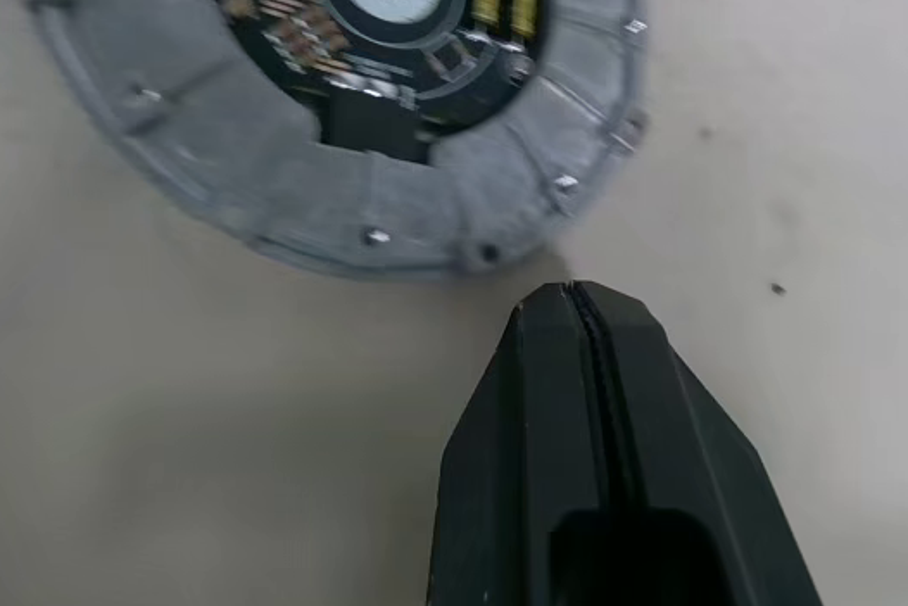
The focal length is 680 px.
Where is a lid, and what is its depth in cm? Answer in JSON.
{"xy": [375, 185], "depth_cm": 8.7}
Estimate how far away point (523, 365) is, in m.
0.070
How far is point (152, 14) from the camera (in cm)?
8.1
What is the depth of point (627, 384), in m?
0.066
